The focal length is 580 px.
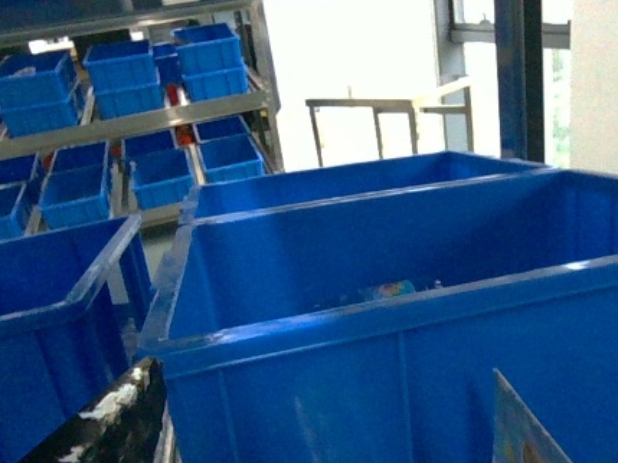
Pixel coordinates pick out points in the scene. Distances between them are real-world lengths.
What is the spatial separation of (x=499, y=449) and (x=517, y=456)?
0.021 m

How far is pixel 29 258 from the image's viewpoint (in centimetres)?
88.3

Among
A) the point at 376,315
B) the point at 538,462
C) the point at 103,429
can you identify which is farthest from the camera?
the point at 376,315

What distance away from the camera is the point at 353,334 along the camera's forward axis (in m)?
0.312

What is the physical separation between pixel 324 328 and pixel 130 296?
58.1 centimetres

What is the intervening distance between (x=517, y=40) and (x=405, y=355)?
621 millimetres

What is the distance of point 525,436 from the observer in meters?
0.247

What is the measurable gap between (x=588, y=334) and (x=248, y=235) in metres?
0.392

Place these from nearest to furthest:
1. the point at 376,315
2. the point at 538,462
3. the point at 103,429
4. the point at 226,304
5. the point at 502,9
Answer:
1. the point at 103,429
2. the point at 538,462
3. the point at 376,315
4. the point at 226,304
5. the point at 502,9

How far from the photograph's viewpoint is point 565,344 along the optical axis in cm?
34.6

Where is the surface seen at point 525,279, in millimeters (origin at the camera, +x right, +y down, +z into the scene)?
(125, 28, 326)

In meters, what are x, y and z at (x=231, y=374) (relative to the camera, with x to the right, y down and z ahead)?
(-0.041, 0.076, 0.310)

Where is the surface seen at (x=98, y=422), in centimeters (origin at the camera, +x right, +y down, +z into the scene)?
(-2.9, 2.6, 8.1)

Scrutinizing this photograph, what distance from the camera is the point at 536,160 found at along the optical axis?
2.817 feet

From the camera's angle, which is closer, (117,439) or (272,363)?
(117,439)

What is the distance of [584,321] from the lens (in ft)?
1.130

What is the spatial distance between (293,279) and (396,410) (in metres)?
0.348

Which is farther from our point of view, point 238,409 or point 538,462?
point 238,409

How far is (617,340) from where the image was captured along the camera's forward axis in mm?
353

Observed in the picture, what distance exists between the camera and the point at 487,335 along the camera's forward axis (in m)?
0.332

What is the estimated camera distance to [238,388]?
0.314 metres

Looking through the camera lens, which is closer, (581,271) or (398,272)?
(581,271)

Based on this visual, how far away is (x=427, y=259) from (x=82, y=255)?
0.519m
